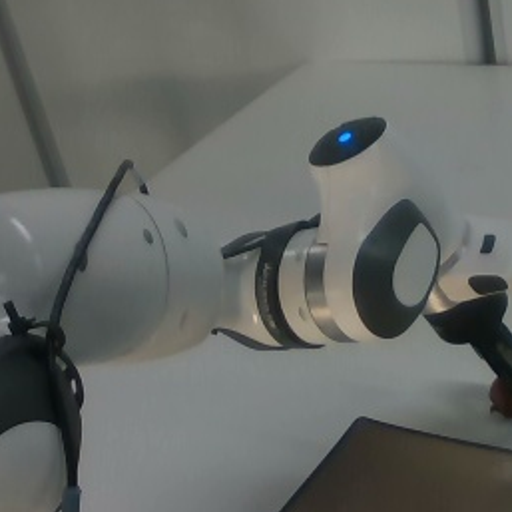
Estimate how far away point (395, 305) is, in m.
0.925
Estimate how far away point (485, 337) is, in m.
1.079
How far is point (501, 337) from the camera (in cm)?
108.6
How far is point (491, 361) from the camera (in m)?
1.118
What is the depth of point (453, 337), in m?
1.081
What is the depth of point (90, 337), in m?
0.698
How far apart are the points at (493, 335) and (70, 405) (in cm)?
51.1
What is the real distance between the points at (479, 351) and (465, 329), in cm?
4.7
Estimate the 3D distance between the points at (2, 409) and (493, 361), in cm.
59.6
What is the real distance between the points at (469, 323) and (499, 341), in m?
0.040
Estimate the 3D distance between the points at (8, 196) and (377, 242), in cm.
31.6
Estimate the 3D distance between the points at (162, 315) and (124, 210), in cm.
6.7
